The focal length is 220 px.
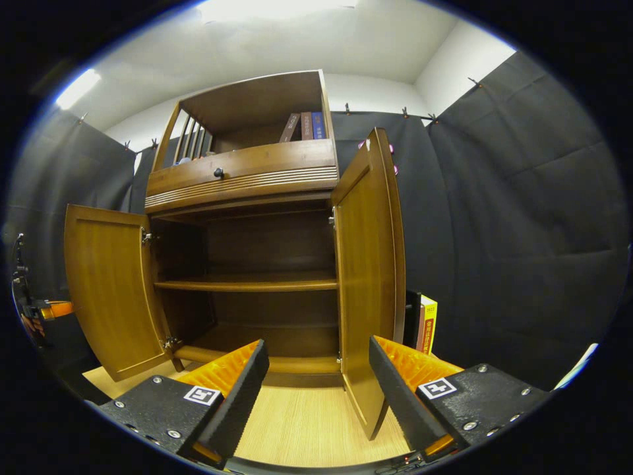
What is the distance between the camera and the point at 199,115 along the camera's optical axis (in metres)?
0.672

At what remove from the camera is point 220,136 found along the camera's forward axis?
863mm

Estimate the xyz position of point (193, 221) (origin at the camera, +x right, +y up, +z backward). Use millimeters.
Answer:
(-440, 68, -661)

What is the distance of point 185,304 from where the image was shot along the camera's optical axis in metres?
0.588

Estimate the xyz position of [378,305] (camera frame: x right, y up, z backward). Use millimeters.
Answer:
(64, -79, -201)

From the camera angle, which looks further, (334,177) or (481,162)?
(481,162)

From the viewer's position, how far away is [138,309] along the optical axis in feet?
1.270

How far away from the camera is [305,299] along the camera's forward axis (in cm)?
73.7

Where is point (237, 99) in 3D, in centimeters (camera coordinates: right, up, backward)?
(-30.9, 62.5, -62.5)

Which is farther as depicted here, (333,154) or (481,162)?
(481,162)

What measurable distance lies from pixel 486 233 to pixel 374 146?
0.895 meters

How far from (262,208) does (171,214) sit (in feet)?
0.831

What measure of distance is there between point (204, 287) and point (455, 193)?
1154 millimetres

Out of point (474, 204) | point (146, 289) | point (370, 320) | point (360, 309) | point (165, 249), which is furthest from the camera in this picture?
point (474, 204)

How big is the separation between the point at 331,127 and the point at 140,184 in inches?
49.51

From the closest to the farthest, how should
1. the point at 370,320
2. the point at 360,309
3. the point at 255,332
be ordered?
1. the point at 370,320
2. the point at 360,309
3. the point at 255,332

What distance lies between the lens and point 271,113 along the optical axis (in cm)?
75.5

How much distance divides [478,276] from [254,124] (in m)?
1.310

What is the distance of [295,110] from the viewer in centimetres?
75.1

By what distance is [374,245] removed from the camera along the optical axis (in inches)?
8.18

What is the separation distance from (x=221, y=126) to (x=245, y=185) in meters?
0.653

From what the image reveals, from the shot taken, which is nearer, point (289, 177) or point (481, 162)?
point (289, 177)

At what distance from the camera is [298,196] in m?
0.453
